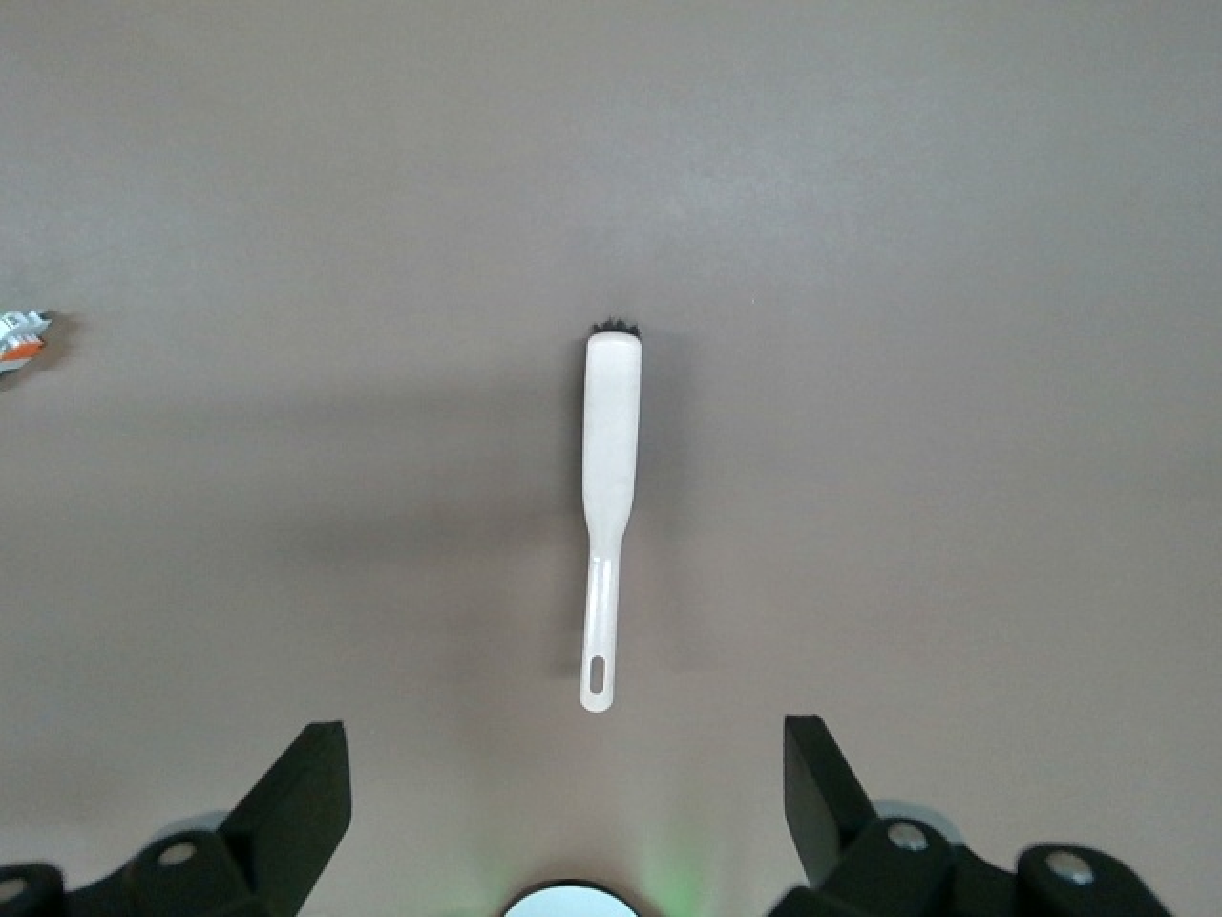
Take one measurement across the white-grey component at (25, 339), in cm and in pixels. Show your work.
True size: about 3.9 cm
Edge pixels: (25, 312), (25, 363)
Size in the image = 363 - 312 = 51 px
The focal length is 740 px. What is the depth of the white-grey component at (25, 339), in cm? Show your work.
Depth = focal length * true size / size in the image = 740 * 3.9 / 51 = 56.6 cm
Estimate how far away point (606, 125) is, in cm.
52.0
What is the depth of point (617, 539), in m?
0.558
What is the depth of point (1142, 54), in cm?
50.1
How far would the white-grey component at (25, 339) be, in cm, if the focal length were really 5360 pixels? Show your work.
Depth = focal length * true size / size in the image = 5360 * 3.9 / 51 = 409.9 cm
